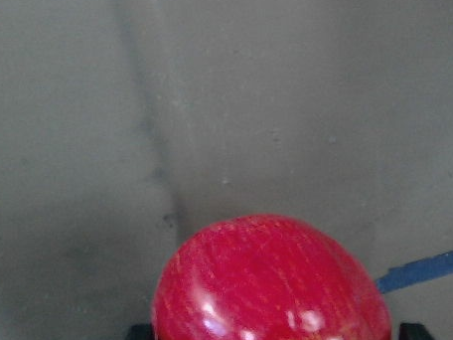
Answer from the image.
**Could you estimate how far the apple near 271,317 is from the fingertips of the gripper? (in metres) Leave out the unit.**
0.041

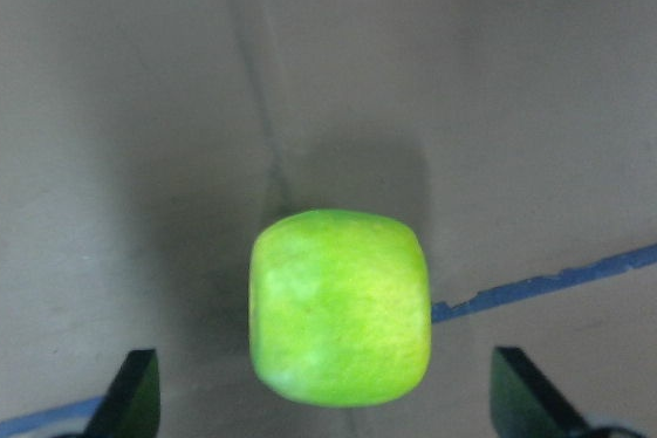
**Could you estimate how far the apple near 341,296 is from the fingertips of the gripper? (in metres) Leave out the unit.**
0.040

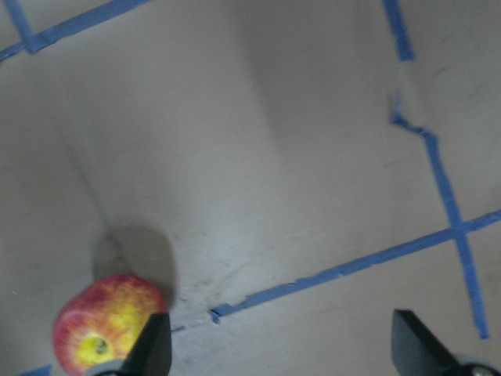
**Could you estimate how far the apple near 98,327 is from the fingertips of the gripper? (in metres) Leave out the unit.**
0.138

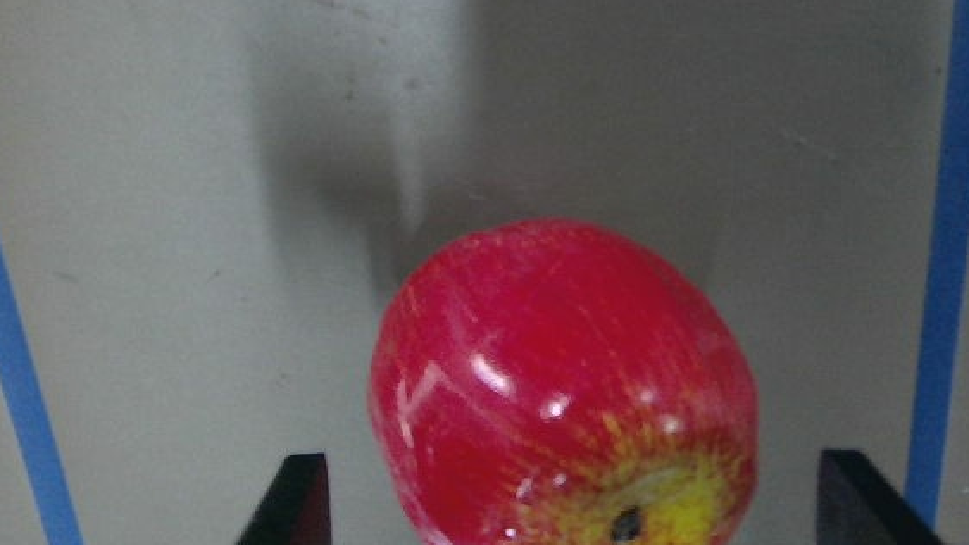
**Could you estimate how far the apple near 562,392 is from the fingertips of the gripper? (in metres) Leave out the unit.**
0.028

